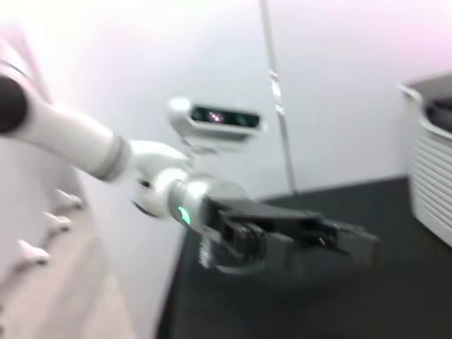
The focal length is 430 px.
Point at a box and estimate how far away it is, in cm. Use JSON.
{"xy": [430, 156], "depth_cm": 53.3}
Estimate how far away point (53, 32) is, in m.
0.694
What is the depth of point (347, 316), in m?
0.472
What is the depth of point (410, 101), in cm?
54.5
